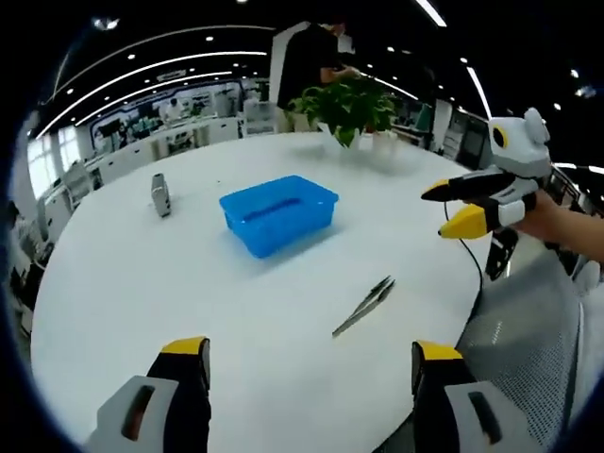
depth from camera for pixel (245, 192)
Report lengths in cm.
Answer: 32
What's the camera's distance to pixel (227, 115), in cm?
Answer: 244
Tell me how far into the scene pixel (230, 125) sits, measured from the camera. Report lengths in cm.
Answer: 206
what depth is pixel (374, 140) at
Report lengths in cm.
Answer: 55
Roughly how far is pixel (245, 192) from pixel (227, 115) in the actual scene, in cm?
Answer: 313
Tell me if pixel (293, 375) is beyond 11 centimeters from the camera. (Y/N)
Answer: Y
